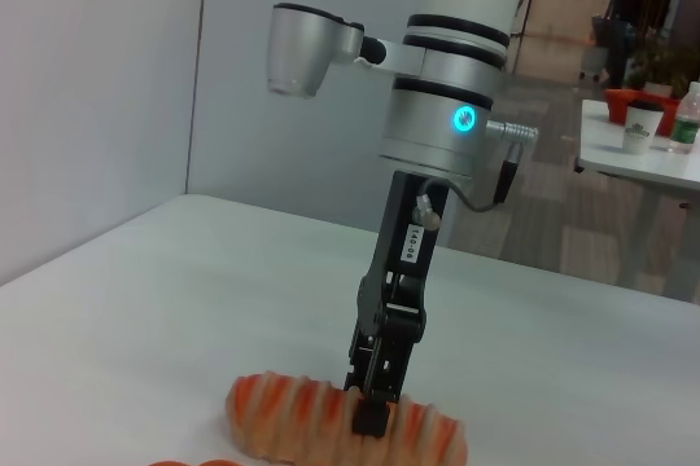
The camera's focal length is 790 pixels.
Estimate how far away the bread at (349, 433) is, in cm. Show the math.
True size ≈ 13.7 cm
Edge pixels: (227, 411), (466, 454)
Size in the image = sqrt((466 - 227)^2 + (454 - 411)^2) = 243 px
Depth = focal length * true size / size in the image = 790 * 13.7 / 243 = 44.5 cm
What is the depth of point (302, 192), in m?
0.90
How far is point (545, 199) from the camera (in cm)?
323.2
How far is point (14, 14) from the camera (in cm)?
55.4
